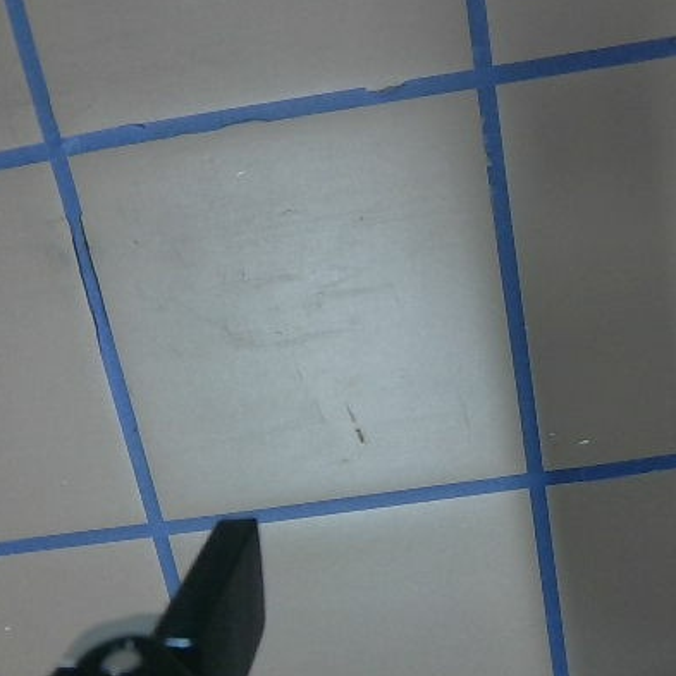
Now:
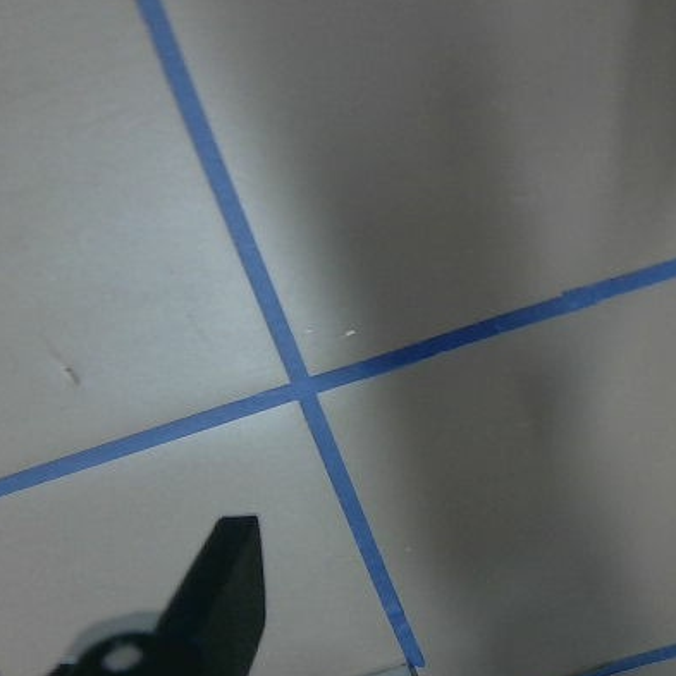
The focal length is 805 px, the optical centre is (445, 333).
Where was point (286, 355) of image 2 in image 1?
[529, 450]
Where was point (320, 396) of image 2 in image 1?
[548, 488]
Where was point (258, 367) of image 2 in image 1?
[505, 456]
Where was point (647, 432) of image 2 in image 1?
out of view
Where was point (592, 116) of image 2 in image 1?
out of view
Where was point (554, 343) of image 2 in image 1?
out of view
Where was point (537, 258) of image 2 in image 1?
out of view
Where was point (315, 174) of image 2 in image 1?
[589, 314]
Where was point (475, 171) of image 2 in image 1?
out of view
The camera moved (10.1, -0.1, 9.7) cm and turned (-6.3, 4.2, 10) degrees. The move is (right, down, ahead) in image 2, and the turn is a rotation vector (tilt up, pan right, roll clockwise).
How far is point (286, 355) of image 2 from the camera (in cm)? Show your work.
Same point in image 1: (529, 450)
Lens distortion: small
Without the rotation = (529, 450) rotated by (6.3, -4.2, -10) degrees = (481, 350)
Shift in x = 481 − 286 = 195 px
Pixels from centre = 481 − 445 = 36 px
Depth = (focal length × move right − pixels from centre × move ahead) / shift = (805 × 10.1 − 36 × 9.7) / 195 = (8130.5 − 349.2) / 195 = 7781.3 / 195 = 39.9 cm
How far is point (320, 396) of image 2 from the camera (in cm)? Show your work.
Same point in image 1: (548, 488)
Lens distortion: small
Without the rotation = (548, 488) rotated by (6.3, -4.2, -10) degrees = (505, 383)
Shift in x = 505 − 320 = 185 px
Pixels from centre = 505 − 445 = 60 px
Depth = (focal length × move right − pixels from centre × move ahead) / shift = (805 × 10.1 − 60 × 9.7) / 185 = (8130.5 − 582) / 185 = 7548.5 / 185 = 40.8 cm
